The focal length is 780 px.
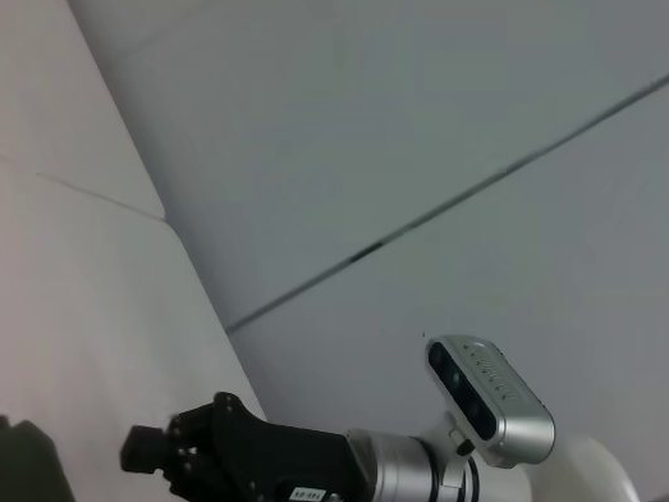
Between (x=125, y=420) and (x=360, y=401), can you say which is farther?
(x=360, y=401)

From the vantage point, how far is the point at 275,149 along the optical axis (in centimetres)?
91.7

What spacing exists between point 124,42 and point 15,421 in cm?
64.3

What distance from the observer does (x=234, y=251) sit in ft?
2.999

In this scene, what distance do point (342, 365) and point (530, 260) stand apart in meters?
0.236

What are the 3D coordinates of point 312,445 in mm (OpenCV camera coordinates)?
(-14, 121, 490)

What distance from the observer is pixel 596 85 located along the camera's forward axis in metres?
0.839

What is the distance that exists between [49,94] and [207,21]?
0.253 metres

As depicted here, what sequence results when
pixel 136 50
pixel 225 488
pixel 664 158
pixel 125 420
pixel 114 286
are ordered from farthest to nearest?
pixel 136 50 > pixel 664 158 > pixel 114 286 > pixel 125 420 > pixel 225 488

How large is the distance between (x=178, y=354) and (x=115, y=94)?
40.6 centimetres

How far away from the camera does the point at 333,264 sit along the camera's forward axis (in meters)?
0.884

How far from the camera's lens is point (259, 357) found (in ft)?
2.933

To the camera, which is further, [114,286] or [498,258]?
[498,258]

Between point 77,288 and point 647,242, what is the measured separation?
563 mm

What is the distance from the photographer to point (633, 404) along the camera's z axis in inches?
31.69

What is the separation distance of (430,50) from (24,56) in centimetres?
43.2

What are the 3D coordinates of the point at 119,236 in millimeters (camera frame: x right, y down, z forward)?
(-207, -14, 754)

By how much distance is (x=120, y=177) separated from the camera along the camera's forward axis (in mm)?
842

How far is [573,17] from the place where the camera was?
2.794 feet

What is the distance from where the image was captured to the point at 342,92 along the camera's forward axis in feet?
2.971

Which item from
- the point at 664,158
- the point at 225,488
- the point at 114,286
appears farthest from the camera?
the point at 664,158

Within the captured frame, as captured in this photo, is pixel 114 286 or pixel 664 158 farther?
pixel 664 158

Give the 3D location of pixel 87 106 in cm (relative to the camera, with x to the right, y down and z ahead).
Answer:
(-27.3, -16.0, 86.6)
